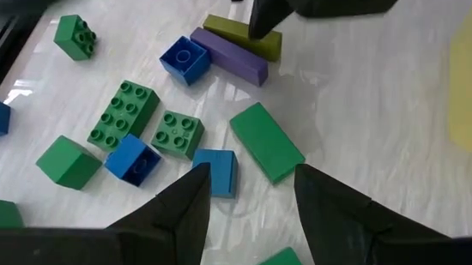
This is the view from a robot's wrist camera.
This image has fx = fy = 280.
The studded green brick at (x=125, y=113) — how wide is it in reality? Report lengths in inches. 1.4 in
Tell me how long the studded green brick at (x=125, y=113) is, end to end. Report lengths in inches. 2.4 in
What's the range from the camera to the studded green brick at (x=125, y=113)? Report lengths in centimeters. 23.4 cm
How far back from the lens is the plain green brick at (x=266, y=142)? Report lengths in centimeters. 21.2 cm
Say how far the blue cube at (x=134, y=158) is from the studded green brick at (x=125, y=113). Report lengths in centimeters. 4.9 cm
